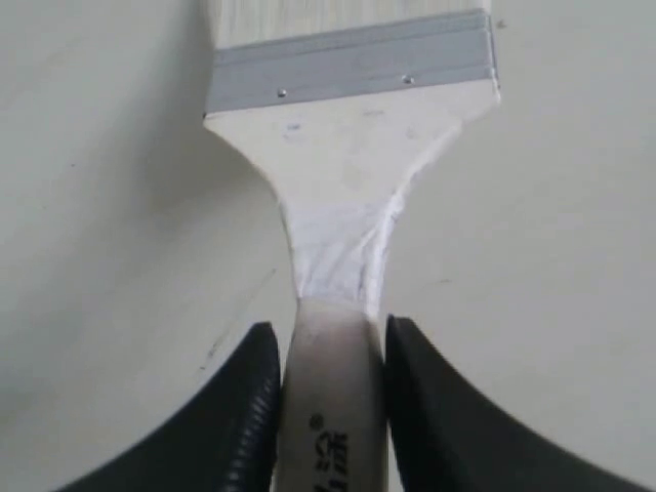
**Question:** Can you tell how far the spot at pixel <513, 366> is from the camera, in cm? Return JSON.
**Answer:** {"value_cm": 21.6}

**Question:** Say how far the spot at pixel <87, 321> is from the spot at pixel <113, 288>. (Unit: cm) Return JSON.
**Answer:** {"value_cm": 2.2}

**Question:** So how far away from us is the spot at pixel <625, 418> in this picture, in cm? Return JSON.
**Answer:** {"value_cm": 21.5}

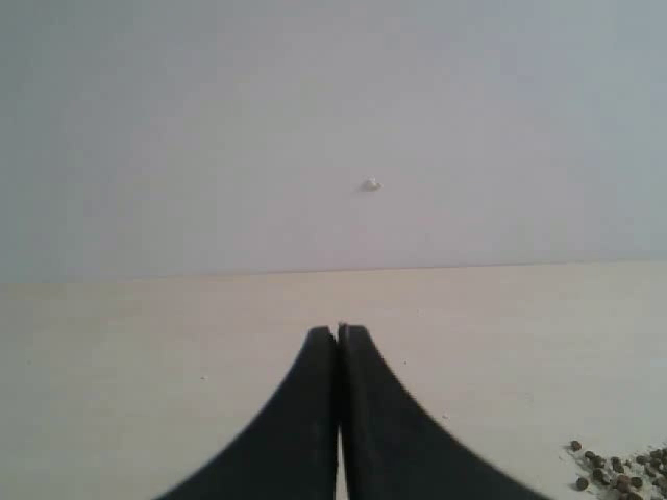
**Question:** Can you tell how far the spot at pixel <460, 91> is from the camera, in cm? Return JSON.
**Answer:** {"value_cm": 63.6}

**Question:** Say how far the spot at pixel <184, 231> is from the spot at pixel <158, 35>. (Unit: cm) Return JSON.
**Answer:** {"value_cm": 23.4}

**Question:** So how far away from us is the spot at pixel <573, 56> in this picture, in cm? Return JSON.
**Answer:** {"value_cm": 63.9}

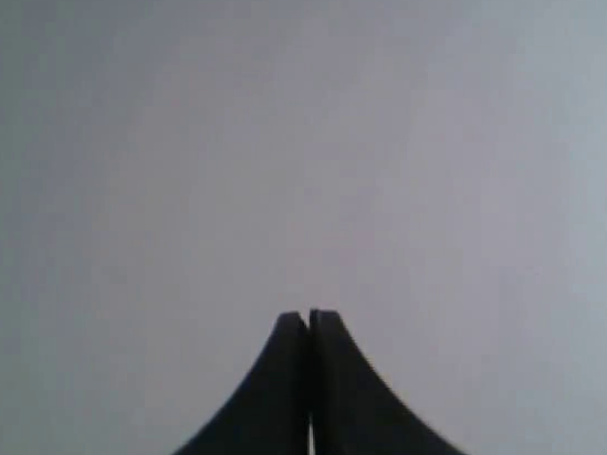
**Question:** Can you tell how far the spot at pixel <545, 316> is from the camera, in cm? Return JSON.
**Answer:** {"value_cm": 37.1}

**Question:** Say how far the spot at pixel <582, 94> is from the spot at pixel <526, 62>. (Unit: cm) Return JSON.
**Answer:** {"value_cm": 4.2}

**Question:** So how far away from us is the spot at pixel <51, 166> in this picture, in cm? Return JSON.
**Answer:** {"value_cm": 35.4}

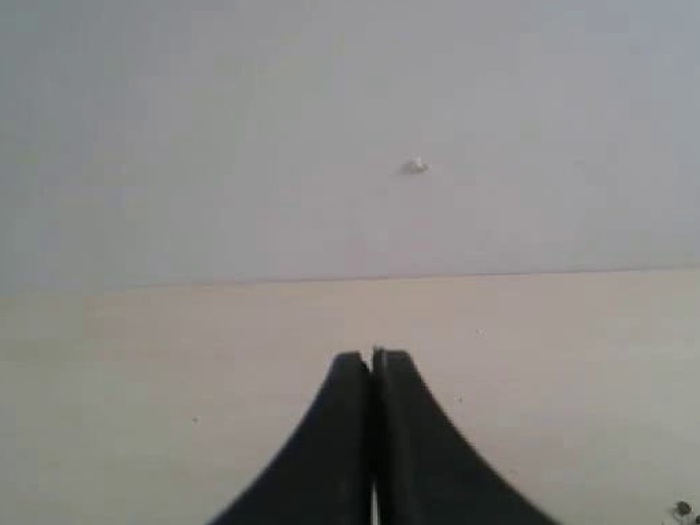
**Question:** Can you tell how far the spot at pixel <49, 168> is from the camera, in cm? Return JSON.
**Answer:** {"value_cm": 62.1}

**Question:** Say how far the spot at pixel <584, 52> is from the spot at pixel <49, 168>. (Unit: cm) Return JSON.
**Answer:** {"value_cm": 51.1}

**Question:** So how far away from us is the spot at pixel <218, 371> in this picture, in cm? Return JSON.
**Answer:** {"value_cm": 55.2}

